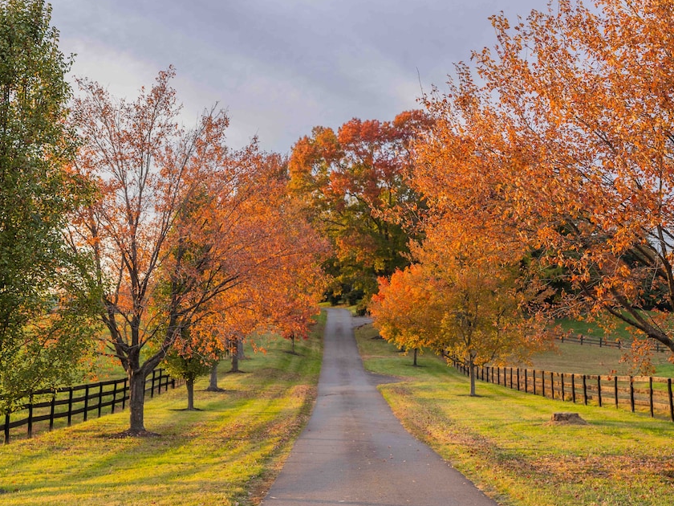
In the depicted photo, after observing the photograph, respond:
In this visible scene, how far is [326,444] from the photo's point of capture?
1727cm

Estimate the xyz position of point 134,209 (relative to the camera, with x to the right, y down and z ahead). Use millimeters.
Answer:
(-6174, -1341, 20941)

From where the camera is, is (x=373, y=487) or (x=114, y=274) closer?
(x=373, y=487)

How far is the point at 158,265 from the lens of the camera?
2137 cm

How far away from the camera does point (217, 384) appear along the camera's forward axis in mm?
38416

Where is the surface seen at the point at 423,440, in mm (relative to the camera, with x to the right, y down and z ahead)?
(2357, 5107, 17926)

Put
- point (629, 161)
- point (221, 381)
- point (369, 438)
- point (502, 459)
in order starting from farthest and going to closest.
1. point (221, 381)
2. point (369, 438)
3. point (502, 459)
4. point (629, 161)

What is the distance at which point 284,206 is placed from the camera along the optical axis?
36.2 meters

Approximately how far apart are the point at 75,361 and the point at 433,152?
350 inches

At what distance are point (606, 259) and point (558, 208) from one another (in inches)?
59.4

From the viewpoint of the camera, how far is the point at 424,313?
39.2m

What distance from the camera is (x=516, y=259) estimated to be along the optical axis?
13.3m

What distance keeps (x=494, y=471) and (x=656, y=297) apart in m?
4.77

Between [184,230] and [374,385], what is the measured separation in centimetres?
2018

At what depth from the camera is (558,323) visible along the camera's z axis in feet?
50.4

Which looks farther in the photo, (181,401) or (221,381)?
(221,381)

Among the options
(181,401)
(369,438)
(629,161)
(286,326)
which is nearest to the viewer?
(629,161)

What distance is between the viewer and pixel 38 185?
45.0ft

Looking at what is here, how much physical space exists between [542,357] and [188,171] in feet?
150

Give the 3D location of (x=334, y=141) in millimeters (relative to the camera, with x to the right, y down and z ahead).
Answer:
(-174, -13403, 80253)

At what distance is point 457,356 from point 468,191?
27.5 metres

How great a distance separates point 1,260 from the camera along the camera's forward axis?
13.2m

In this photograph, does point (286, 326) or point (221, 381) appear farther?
point (221, 381)
